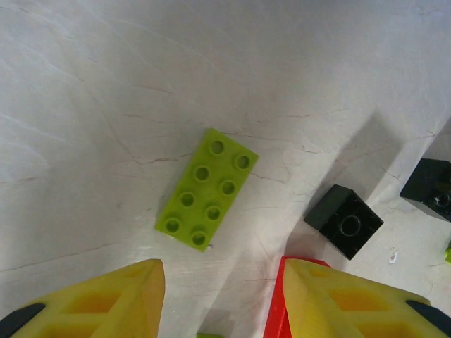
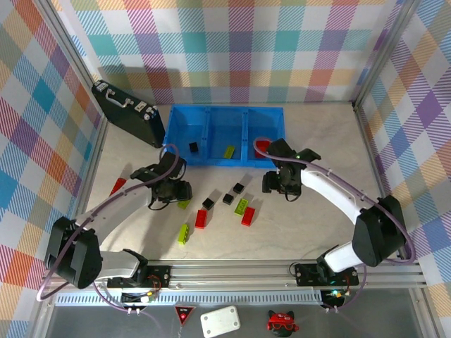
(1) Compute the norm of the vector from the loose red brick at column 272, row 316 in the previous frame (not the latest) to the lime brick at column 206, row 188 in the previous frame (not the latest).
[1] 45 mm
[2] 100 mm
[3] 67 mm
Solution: [2] 100 mm
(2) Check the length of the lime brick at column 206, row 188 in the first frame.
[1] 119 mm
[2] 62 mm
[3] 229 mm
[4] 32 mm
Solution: [2] 62 mm
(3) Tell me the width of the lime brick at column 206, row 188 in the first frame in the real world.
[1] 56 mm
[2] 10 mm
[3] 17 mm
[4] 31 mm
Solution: [4] 31 mm
